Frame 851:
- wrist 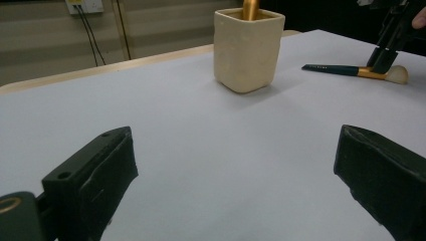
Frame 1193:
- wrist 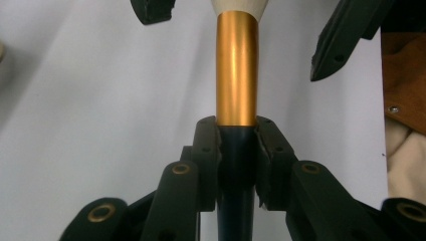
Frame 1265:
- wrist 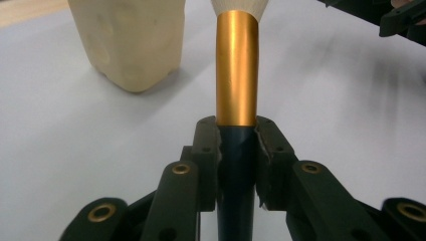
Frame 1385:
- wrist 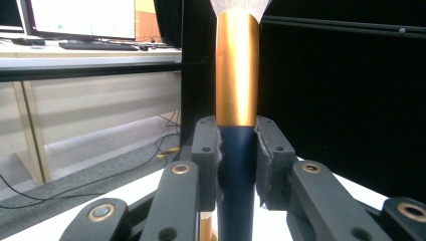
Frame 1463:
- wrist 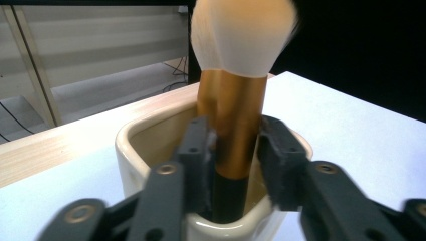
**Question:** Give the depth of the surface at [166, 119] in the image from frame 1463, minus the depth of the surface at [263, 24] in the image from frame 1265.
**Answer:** -248 millimeters.

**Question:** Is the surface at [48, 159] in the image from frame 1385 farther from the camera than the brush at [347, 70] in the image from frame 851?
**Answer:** Yep.

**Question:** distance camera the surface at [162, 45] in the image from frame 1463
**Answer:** 1520 millimeters.

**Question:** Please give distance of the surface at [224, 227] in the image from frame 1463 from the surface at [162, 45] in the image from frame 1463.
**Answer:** 1594 millimeters.

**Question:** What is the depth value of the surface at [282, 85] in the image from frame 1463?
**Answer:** 450 millimeters.

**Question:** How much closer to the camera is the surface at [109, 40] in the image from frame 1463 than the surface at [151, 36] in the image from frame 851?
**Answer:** 219 millimeters.

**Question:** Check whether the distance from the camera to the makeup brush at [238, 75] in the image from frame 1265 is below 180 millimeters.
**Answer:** Yep.

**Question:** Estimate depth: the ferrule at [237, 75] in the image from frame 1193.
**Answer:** 76 millimeters.

